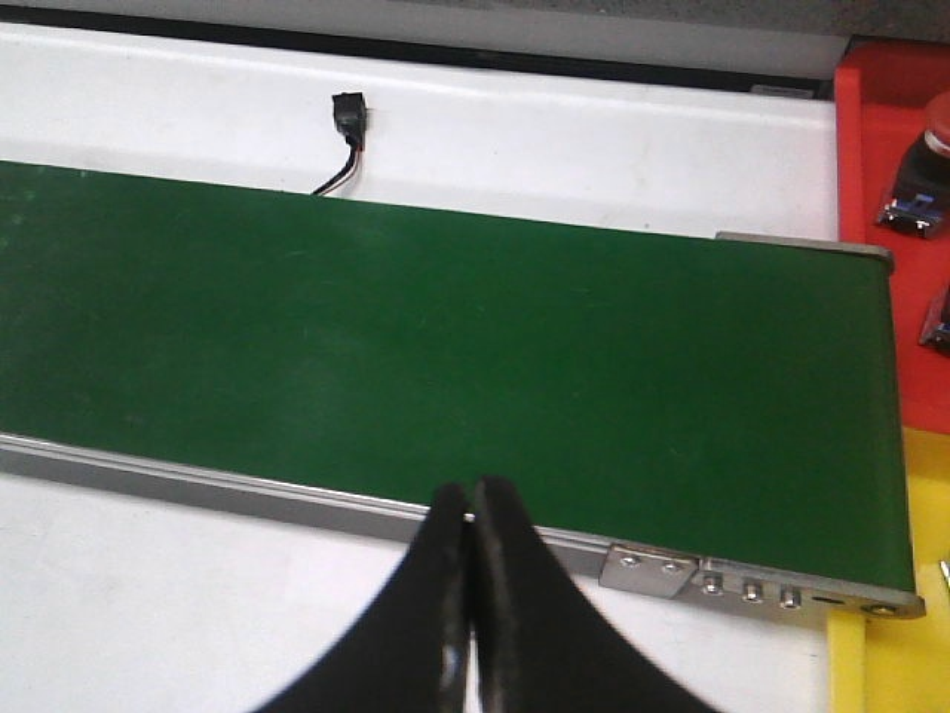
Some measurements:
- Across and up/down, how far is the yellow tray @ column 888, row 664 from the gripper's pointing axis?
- Right 0.175 meters, down 0.170 meters
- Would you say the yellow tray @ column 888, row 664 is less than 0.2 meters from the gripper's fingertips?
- Nope
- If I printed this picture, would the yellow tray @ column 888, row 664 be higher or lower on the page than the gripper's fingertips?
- Lower
